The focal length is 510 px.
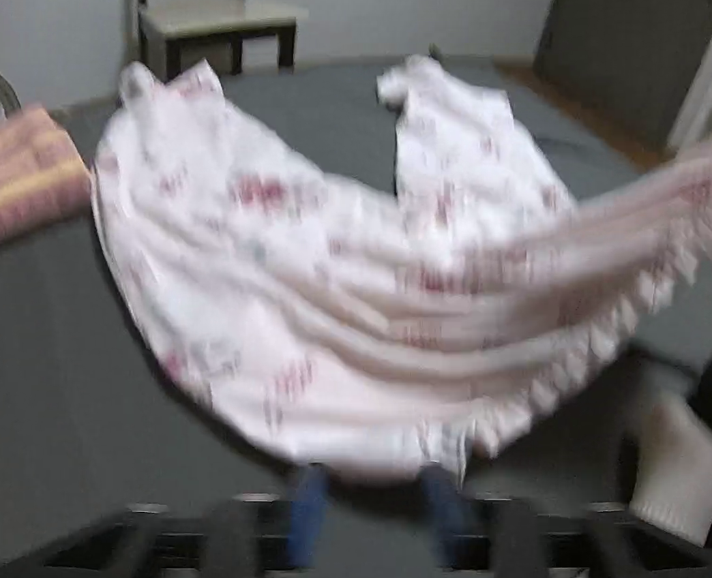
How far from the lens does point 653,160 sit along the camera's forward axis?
200.5 centimetres

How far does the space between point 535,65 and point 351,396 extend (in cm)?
278.5

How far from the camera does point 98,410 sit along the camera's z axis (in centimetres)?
27.4

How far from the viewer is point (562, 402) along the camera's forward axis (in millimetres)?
322

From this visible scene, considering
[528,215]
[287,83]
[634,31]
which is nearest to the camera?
[528,215]

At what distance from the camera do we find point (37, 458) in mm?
243

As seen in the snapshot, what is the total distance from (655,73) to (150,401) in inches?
99.78

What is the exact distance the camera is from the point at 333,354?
0.977 ft

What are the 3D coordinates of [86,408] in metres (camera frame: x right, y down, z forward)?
(-0.164, 0.068, 0.273)

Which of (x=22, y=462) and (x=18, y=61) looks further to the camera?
(x=18, y=61)

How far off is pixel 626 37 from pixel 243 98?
7.398ft

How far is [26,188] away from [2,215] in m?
0.032

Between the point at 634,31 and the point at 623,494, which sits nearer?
the point at 623,494

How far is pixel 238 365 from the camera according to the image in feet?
0.918

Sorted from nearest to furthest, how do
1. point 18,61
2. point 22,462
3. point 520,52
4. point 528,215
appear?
point 22,462 → point 528,215 → point 18,61 → point 520,52

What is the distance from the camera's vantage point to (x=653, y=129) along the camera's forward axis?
6.872 feet

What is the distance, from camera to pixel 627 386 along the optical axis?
0.343m

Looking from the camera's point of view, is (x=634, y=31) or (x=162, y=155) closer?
(x=162, y=155)

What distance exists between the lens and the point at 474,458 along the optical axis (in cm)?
28.3

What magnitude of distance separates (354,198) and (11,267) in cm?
29.7

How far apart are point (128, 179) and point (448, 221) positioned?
0.286 meters

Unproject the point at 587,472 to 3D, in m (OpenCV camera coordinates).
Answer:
(0.146, 0.112, 0.284)

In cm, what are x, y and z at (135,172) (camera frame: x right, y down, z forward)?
(-20.1, -11.1, 43.2)
